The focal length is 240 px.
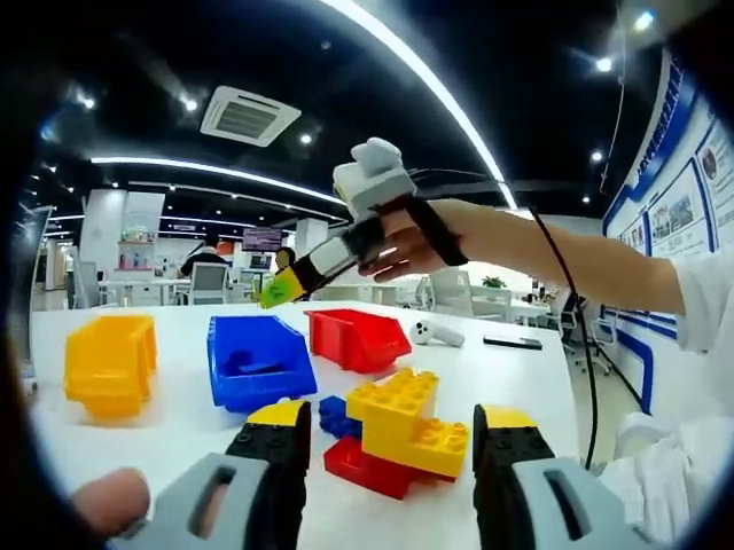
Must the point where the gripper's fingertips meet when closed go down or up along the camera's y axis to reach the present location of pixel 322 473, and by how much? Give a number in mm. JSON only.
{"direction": "down", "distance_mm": 87}

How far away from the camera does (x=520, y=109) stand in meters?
1.566

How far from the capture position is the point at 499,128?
78.49 inches

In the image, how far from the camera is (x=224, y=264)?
7.332 feet

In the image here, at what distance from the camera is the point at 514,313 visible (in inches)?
79.56

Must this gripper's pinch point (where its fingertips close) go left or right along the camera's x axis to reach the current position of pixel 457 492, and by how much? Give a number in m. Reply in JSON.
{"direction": "right", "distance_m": 0.058}

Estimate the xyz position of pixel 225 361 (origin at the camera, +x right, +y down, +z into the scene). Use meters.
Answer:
(-0.229, 0.098, 0.291)

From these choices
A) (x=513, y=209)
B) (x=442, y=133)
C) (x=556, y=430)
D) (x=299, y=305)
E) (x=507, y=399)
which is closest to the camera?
(x=556, y=430)

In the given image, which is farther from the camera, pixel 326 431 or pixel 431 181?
pixel 431 181

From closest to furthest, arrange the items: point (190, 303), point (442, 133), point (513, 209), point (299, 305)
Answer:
point (299, 305) → point (190, 303) → point (442, 133) → point (513, 209)

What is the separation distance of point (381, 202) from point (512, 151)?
3.250m

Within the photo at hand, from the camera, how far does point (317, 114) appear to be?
2.070m

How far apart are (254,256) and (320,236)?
2.788 meters

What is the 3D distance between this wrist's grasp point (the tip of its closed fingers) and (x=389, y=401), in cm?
1.8

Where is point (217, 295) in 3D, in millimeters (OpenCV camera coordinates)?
(-1826, 5, 2236)

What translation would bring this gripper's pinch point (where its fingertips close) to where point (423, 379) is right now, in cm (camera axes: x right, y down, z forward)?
(3.2, 1.0, 4.0)

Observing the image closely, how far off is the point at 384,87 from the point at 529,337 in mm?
2387

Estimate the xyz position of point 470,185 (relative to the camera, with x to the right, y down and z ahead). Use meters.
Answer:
(1.522, -1.887, 3.678)

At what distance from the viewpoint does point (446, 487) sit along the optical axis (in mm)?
135

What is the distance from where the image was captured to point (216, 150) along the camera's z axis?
237.3 cm

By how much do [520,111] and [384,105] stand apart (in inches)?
55.53

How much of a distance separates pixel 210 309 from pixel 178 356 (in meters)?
0.514

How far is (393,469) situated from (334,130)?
10.454 ft

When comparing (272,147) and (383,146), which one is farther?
(272,147)

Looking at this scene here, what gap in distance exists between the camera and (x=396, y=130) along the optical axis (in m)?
2.439

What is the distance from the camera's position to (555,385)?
305 millimetres

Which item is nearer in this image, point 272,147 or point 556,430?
point 556,430
